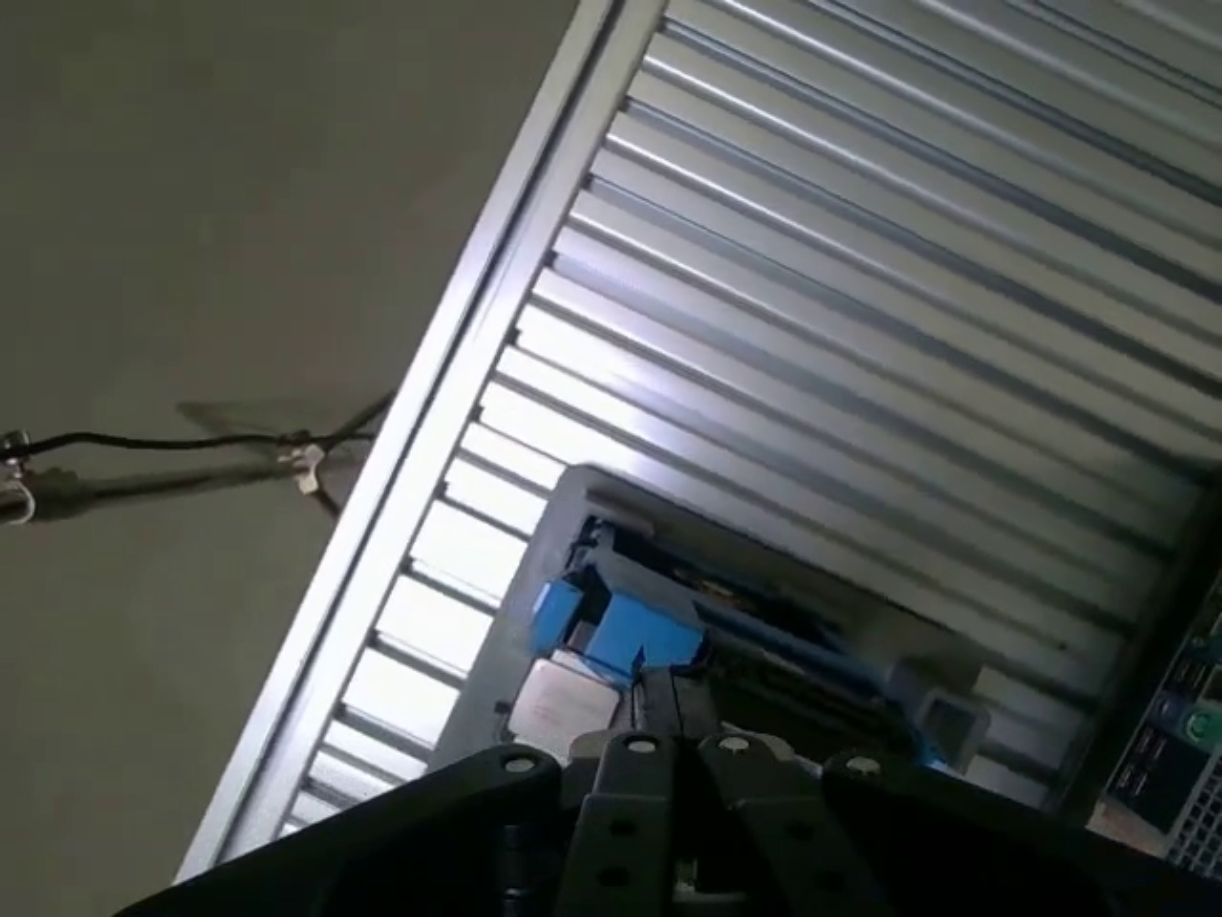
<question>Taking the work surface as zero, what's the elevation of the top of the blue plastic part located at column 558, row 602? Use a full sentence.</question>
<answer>Measured up from the work surface, the highest point of the blue plastic part located at column 558, row 602 is at 0.157 m.</answer>
